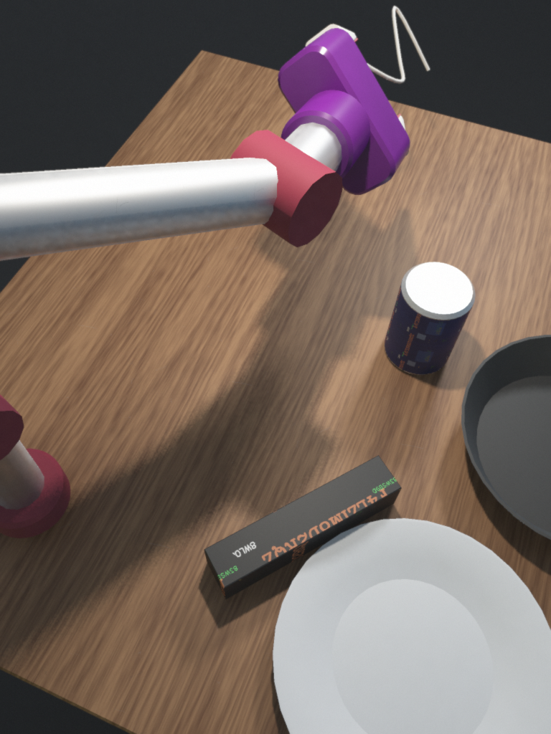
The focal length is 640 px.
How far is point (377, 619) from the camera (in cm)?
57.3
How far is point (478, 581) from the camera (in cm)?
58.5
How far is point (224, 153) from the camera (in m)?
0.907
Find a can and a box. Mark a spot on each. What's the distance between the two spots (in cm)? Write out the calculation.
Can: at (428, 317), depth ~ 62.7 cm
Box: at (301, 526), depth ~ 57.7 cm
Difference across the image ~ 22.9 cm
Depth difference = 62.7 - 57.7 = 5.0 cm
Distance = sqrt(difference across the image**2 + depth difference**2) = sqrt(22.9**2 + 5.0**2) = 23.4 cm
